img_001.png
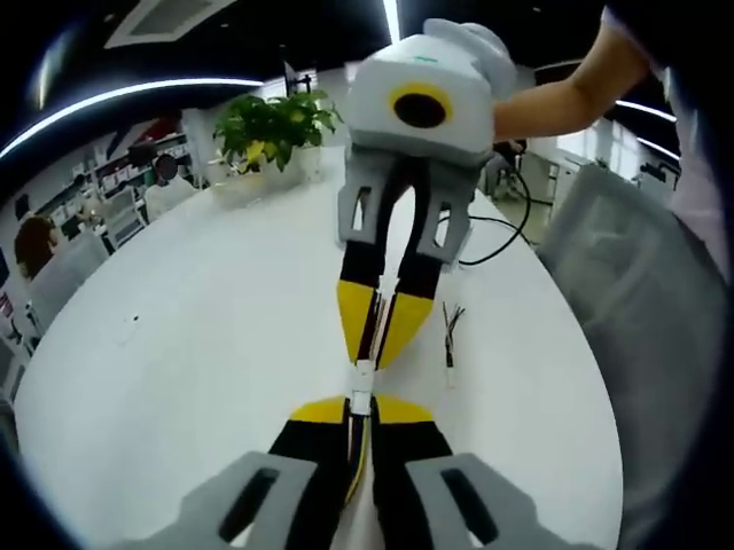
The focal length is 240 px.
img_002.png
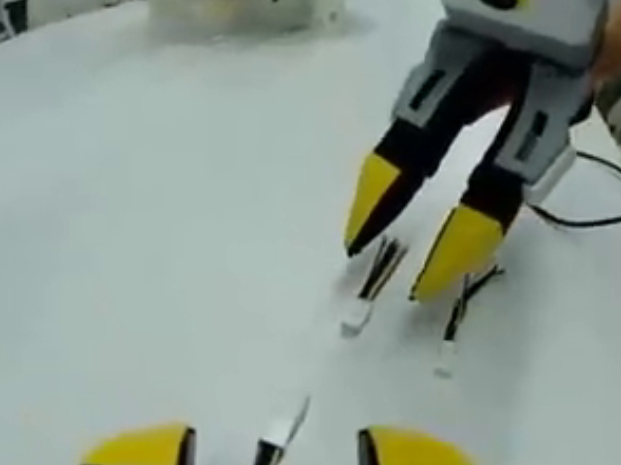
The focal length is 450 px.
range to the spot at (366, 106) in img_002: 18 inches
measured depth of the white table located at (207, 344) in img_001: 8 inches
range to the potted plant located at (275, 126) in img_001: 20 inches
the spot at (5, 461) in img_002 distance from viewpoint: 5 inches
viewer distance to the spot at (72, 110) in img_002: 17 inches
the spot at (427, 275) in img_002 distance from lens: 8 inches
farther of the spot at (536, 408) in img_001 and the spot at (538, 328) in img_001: The spot at (538, 328) in img_001
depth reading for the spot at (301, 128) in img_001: 21 inches
